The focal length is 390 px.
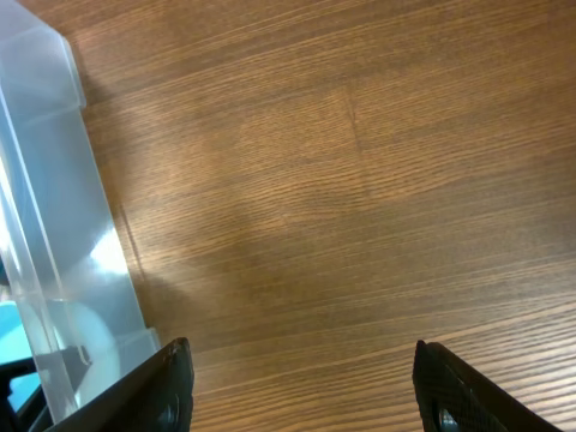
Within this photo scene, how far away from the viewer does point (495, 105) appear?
29.8 centimetres

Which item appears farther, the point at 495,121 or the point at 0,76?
the point at 495,121

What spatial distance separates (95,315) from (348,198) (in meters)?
0.206

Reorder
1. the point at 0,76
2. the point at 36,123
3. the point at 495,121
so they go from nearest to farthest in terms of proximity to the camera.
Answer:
the point at 0,76
the point at 36,123
the point at 495,121

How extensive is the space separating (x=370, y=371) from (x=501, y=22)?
30.2 cm

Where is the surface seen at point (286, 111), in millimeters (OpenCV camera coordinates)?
(-1, -87, 322)

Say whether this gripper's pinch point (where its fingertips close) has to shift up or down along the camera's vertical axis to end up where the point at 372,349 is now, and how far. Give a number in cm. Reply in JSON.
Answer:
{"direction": "down", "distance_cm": 7.8}

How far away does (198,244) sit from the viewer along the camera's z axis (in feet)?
1.112

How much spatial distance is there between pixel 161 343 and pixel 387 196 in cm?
23.3

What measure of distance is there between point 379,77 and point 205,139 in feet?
0.502

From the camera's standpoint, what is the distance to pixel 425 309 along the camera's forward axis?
0.314 metres

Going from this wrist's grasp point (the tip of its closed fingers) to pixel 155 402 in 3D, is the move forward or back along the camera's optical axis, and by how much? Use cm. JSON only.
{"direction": "back", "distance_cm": 2.2}

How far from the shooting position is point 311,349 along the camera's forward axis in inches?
12.96

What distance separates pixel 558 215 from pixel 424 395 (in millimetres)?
279

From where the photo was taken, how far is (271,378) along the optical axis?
0.335 metres

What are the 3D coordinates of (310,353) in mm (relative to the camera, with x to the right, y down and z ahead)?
(19, 116, 330)

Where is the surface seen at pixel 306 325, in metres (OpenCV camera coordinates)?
(0.016, 0.093, 0.329)

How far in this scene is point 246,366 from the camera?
1.109 feet

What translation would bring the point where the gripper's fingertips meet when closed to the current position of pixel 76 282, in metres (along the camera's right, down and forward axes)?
(-0.147, 0.010, 0.173)

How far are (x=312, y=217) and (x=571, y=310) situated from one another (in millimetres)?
222

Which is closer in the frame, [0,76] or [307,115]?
[0,76]

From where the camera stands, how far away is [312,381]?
1.084ft

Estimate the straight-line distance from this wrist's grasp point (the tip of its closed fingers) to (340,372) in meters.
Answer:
0.255

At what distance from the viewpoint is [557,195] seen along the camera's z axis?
11.59 inches

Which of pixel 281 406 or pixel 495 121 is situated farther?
pixel 281 406

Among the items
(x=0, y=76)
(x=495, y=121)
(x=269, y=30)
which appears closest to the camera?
(x=0, y=76)

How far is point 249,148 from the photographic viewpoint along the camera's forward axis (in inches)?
12.93
